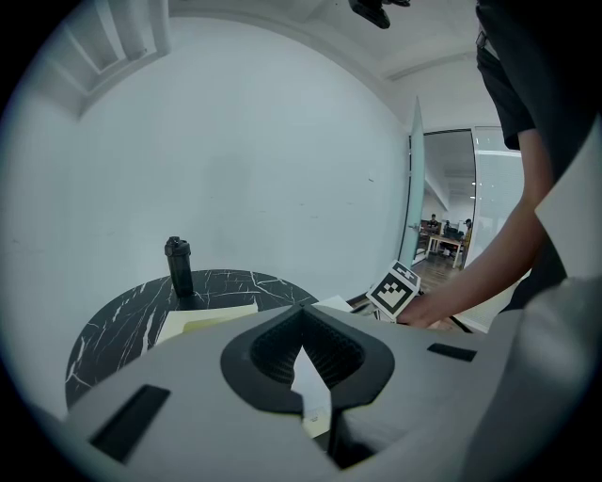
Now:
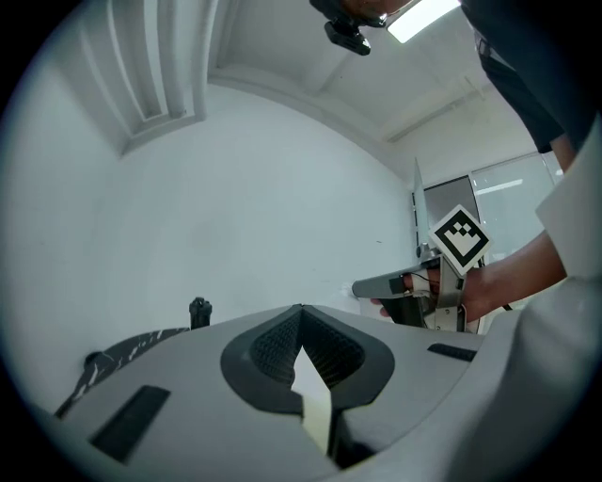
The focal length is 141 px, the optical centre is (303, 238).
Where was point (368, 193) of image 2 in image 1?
[363, 127]
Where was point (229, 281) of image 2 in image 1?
[210, 223]
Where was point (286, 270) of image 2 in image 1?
[272, 206]
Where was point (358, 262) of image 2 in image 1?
[350, 199]
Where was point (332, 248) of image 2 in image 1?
[322, 182]
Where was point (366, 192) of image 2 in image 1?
[361, 126]
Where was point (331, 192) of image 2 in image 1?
[322, 121]
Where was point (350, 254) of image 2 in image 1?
[341, 191]
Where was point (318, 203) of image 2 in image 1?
[306, 132]
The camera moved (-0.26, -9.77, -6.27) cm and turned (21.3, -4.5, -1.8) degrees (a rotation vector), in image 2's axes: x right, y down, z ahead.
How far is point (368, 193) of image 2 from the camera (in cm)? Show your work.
Same point in image 1: (363, 127)
Lens distortion: too large to triangulate
Depth ≈ 149.1 cm
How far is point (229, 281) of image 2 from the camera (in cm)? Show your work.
Same point in image 1: (210, 223)
Lens distortion: too large to triangulate
Depth ≈ 79.7 cm
